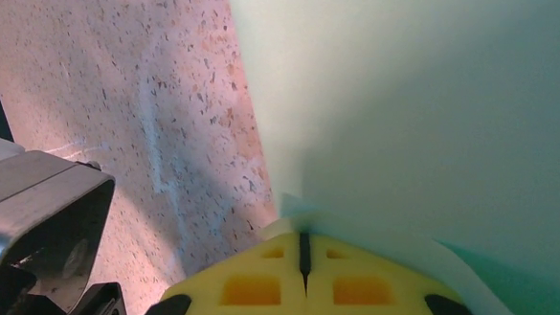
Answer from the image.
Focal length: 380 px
- the mint-green paper sheet seen at [420, 22] lateral offset (centimetres; use signs: + is left): -1.7
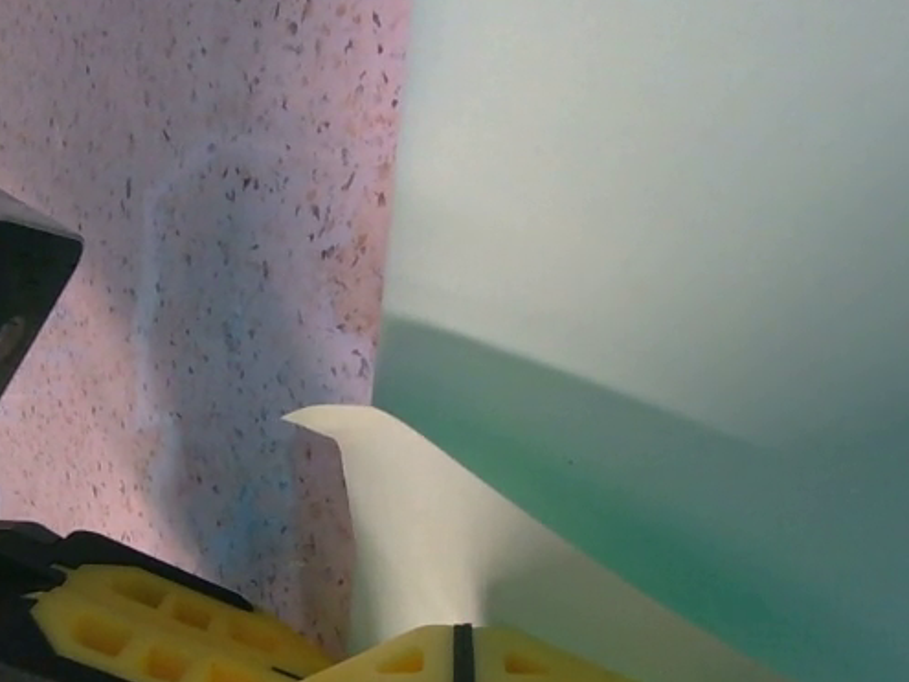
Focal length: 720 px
- the mint-green paper sheet seen at [713, 285] lateral offset (centimetres; use signs: + is left): -2.7
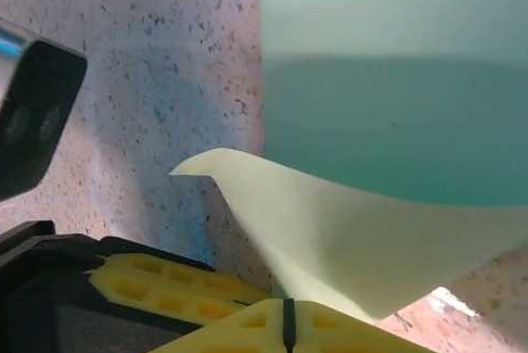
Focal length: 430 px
- the mint-green paper sheet seen at [446, 38] lateral offset (centimetres; positive means left): -3.1
